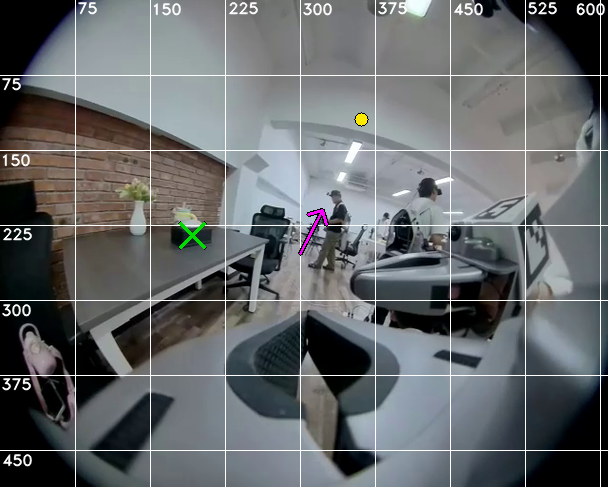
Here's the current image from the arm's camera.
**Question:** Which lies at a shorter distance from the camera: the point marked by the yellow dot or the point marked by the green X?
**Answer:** point marked by the green X

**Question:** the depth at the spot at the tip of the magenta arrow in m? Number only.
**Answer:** 5.09

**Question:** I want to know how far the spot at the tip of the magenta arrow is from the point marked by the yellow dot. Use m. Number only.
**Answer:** 3.81

